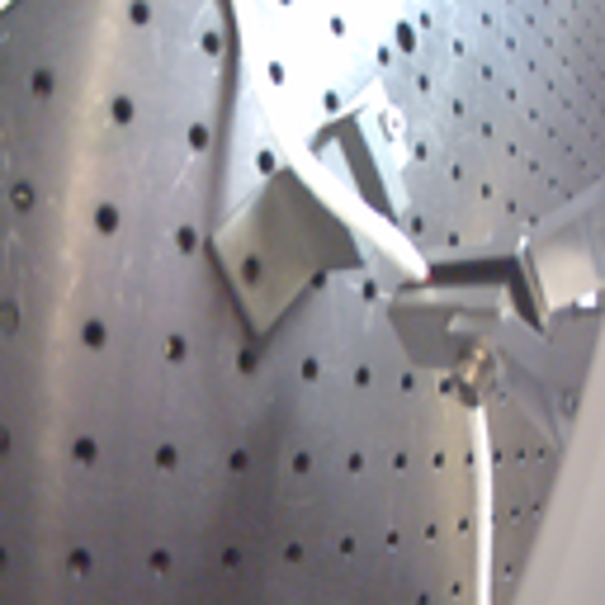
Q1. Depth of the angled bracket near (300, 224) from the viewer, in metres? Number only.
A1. 0.160

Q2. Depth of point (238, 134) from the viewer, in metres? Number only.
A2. 0.154

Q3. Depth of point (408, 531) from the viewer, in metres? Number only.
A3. 0.199

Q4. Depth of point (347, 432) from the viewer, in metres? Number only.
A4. 0.179

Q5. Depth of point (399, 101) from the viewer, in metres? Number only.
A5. 0.198

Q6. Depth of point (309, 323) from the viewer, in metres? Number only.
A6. 0.170

